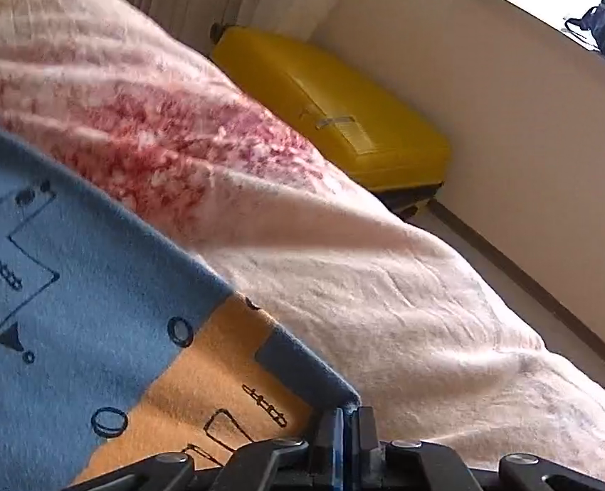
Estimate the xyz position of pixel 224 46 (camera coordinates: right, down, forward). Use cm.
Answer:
(-22.2, -55.2, 139.1)

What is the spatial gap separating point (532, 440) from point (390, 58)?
4.540 ft

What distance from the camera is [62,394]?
0.376 ft

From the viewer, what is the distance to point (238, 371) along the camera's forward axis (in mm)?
142

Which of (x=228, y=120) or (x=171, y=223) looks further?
(x=228, y=120)

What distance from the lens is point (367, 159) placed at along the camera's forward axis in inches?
44.49

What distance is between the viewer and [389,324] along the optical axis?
0.18m

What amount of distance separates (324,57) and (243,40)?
236 millimetres

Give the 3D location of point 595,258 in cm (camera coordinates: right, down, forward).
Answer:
(72.8, 2.1, 118.4)

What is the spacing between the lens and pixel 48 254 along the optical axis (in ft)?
0.46

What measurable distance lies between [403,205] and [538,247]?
37.5cm

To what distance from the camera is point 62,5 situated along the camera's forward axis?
0.26 metres

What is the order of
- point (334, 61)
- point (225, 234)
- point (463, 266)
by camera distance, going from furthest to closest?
point (334, 61) > point (463, 266) > point (225, 234)

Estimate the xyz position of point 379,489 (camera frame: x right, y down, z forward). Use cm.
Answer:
(1.3, 4.4, 8.7)

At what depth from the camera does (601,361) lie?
47.58 inches

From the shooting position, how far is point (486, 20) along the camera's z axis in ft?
3.94

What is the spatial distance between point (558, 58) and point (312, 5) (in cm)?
70.3

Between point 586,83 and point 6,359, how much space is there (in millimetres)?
1293

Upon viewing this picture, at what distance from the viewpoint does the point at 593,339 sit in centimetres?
125.3

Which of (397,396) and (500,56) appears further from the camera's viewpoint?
(500,56)

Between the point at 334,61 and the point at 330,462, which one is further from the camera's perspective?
the point at 334,61

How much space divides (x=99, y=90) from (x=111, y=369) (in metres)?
0.15

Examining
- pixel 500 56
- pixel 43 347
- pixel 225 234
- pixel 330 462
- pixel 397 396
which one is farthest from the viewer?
pixel 500 56
